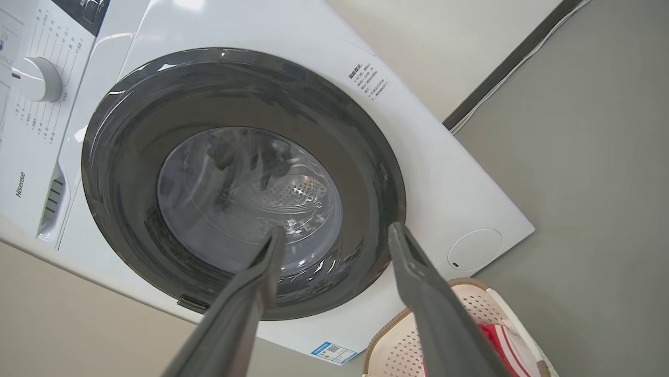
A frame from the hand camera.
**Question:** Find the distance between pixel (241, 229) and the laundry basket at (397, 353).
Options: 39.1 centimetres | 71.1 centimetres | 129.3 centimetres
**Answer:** 39.1 centimetres

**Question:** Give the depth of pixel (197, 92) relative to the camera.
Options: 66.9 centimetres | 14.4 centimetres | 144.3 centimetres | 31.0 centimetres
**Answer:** 31.0 centimetres

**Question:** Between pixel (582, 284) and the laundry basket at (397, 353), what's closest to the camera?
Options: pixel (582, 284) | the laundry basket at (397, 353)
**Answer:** pixel (582, 284)

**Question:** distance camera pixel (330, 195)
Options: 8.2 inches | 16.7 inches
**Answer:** 16.7 inches

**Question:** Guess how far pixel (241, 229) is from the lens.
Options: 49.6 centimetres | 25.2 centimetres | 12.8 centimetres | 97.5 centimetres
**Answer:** 49.6 centimetres

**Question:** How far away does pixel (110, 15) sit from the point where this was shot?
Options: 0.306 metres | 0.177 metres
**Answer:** 0.306 metres

